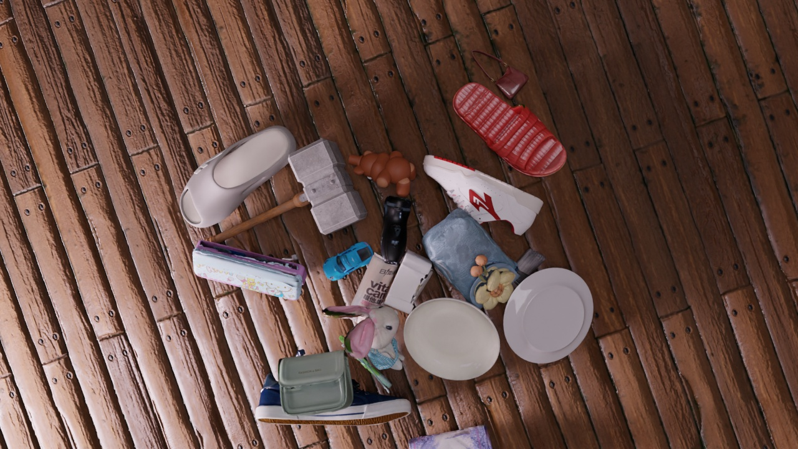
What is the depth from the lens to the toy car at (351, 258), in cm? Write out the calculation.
Edges: (324, 274), (372, 249)
Physical size across the view ≈ 10.4 cm
Size in the image = √((372 - 324)² + (274 - 249)²) = 54 px
Focal length ≈ 570 px
Distance from the camera = focal length × physical size / size in the image = 570 × 10.4 / 54 = 109.8 cm
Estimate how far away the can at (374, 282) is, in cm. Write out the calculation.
Edges: (376, 253), (355, 305)
Physical size across the view ≈ 10.8 cm
Size in the image = √((376 - 355)² + (305 - 253)²) = 56 px
Distance from the camera = focal length × physical size / size in the image = 570 × 10.8 / 56 = 109.9 cm
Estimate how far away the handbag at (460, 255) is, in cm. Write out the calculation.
Edges: (452, 211), (515, 280)
Physical size across the view ≈ 17.1 cm
Size in the image = √((515 - 452)² + (280 - 211)²) = 93 px
Distance from the camera = focal length × physical size / size in the image = 570 × 17.1 / 93 = 104.8 cm
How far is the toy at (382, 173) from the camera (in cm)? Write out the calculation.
Edges: (348, 157), (410, 184)
Physical size across the view ≈ 13.0 cm
Size in the image = √((410 - 348)² + (184 - 157)²) = 68 px
Distance from the camera = focal length × physical size / size in the image = 570 × 13.0 / 68 = 109.0 cm
